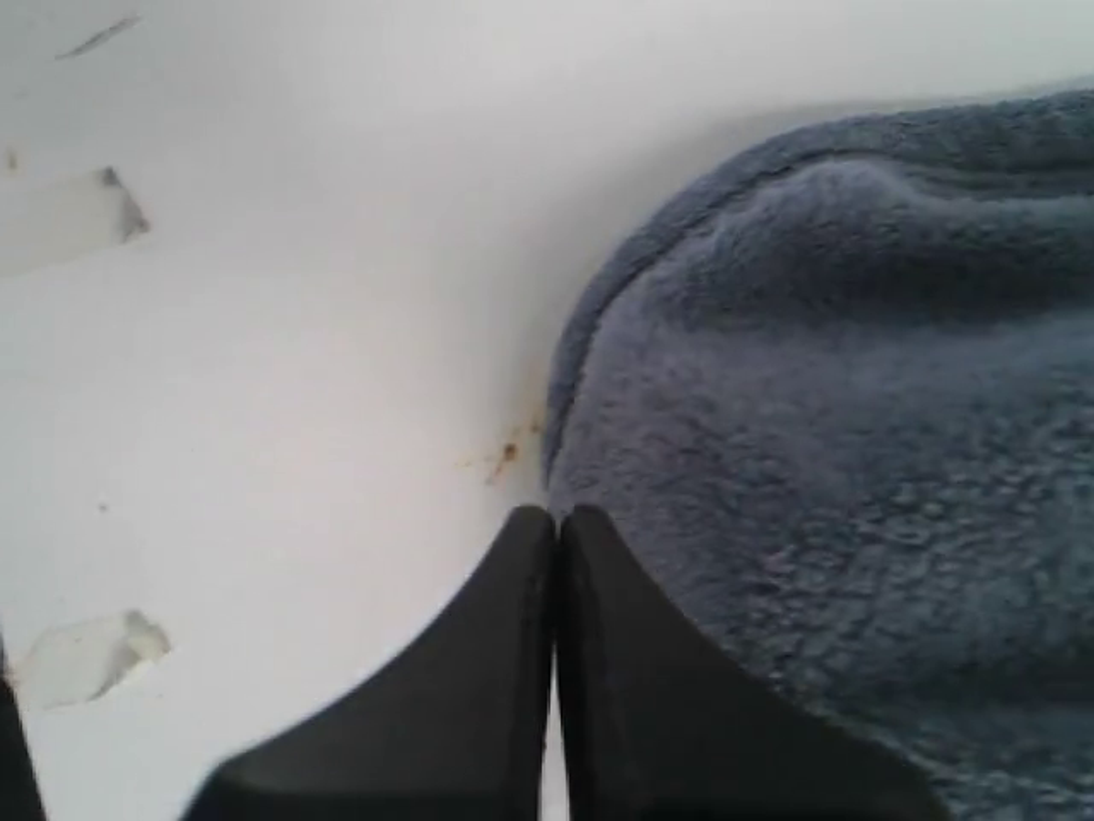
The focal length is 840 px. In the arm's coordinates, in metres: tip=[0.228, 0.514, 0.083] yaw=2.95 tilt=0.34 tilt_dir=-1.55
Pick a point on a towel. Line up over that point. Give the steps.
Towel: at (855, 430)
Going straight down, the gripper lands at: (571, 510)
Gap right in the image ≈ 0.047 m
Gap up in the image ≈ 0.026 m
Image right, in the arm's axes = (cos(yaw), sin(yaw)) = (cos(2.95), sin(2.95)) = (-0.982, 0.190)
Image up, in the arm's axes = (-sin(yaw), cos(yaw)) = (-0.190, -0.982)
Move = gap right × image right + gap up × image up = 0.047 × (-0.982, 0.190) + 0.026 × (-0.190, -0.982) = (-0.051, -0.017) m
Target = tip + move = (0.228, 0.514) + (-0.051, -0.017) = (0.177, 0.497) m
Length of the move = √((-0.051)² + (-0.017)²) = 0.054 m
Lined up before moving (within 0.02 m)? 0.054 ≥ 0.02, so no
